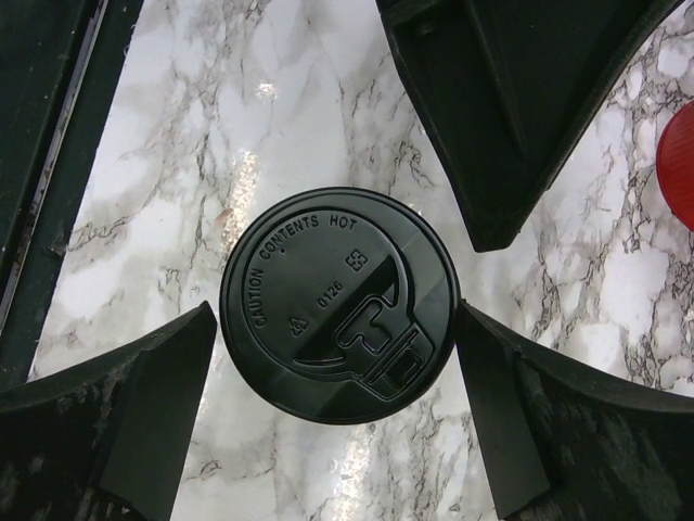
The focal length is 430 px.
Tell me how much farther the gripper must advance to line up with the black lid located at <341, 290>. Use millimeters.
8
